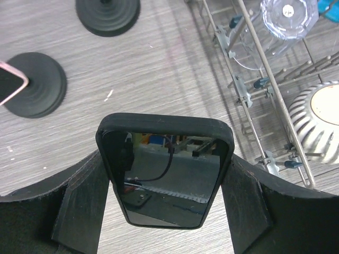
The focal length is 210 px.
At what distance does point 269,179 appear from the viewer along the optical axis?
3.44 inches

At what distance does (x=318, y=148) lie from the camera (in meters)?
0.238

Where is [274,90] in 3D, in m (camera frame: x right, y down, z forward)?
(0.098, -0.035, 0.193)

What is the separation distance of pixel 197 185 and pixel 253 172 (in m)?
0.047

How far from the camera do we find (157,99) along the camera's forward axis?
0.354 m

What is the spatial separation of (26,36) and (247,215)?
0.440 metres

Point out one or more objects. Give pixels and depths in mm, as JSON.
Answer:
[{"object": "black phone", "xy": [165, 175], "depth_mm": 129}]

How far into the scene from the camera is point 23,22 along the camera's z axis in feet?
1.191

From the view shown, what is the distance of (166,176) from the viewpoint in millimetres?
130

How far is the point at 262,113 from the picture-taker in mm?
353

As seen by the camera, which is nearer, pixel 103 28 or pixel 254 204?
pixel 254 204

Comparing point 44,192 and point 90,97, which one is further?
point 90,97

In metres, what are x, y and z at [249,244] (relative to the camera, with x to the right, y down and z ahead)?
(0.035, 0.052, 0.092)

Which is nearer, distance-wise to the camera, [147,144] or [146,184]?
[147,144]

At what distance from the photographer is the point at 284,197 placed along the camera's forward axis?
0.213 feet

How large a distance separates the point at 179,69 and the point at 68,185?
1.017 feet

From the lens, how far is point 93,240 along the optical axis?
0.108 metres

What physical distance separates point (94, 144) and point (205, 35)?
0.269 m
